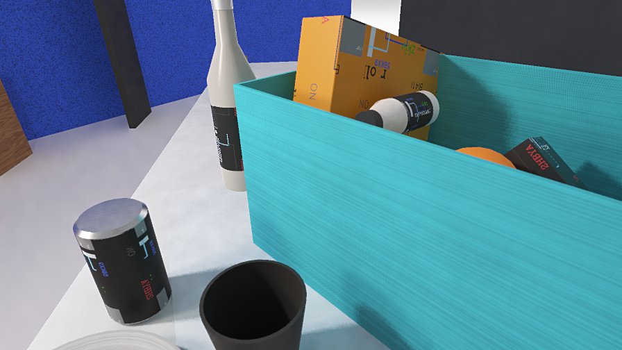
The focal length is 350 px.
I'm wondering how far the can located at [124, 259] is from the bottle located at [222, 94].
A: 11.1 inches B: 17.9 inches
A: 11.1 inches
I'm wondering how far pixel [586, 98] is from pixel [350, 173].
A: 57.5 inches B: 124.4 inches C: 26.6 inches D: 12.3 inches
D: 12.3 inches
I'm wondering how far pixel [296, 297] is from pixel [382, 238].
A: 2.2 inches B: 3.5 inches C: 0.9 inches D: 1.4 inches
B: 3.5 inches
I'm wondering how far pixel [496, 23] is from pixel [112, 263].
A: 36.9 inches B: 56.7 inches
A: 36.9 inches
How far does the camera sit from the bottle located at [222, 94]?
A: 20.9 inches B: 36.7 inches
A: 20.9 inches
